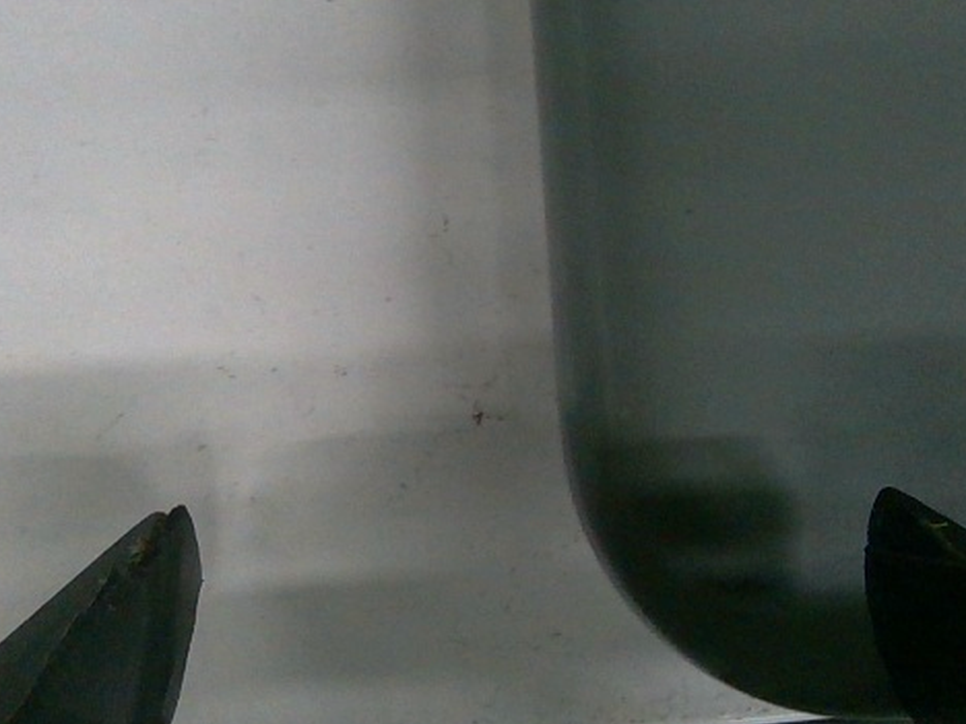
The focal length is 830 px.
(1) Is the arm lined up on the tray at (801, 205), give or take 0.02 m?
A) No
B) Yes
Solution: A
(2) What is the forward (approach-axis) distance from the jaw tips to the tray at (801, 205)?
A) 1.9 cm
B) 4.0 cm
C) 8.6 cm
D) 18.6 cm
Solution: B
